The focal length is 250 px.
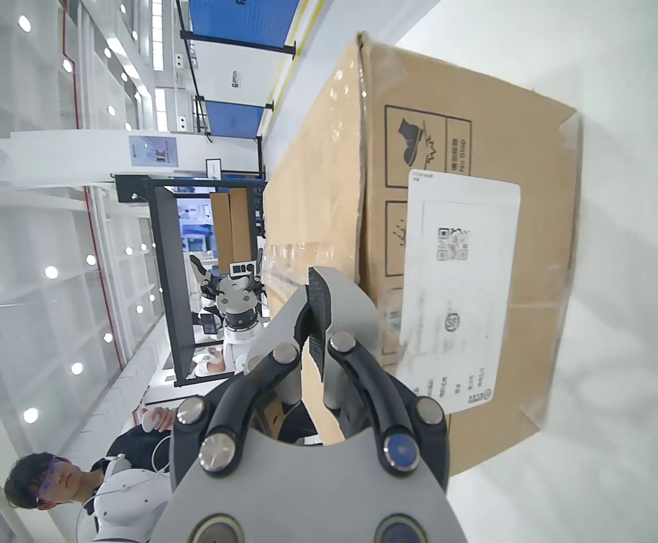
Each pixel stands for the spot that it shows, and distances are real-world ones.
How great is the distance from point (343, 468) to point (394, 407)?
0.063 feet

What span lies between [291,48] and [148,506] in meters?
3.139

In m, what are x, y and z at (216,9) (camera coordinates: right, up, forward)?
(-0.827, 2.048, 1.751)

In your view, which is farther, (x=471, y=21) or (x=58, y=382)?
(x=58, y=382)

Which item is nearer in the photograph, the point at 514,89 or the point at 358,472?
the point at 358,472

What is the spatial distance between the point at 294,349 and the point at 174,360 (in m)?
0.987

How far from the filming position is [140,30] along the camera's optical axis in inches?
153.63

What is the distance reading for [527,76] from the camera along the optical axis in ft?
0.542

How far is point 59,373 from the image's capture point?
2906mm

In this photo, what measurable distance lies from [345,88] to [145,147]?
3.963 metres

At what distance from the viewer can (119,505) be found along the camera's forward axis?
408 mm

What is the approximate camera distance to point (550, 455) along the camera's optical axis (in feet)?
0.580

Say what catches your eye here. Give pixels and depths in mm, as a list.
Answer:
- white printed label (457, 287): 126 mm

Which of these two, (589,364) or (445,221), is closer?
(445,221)

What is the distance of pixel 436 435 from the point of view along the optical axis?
6.3cm

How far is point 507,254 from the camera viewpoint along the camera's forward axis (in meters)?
0.134

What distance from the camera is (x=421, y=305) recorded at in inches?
4.79

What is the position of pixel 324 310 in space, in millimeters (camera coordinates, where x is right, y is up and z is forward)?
(0, -16, 101)
